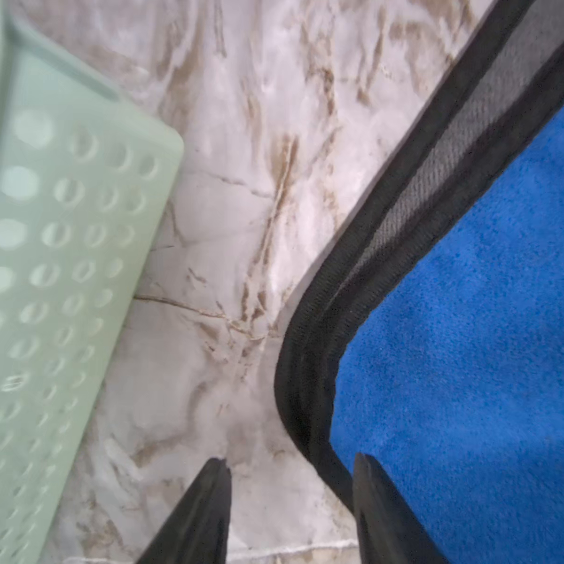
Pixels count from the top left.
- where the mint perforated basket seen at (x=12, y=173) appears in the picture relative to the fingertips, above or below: above
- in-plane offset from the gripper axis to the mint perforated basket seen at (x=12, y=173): left 7.2cm, up 7.7cm
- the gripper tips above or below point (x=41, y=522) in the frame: above
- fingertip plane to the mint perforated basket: 2.2cm
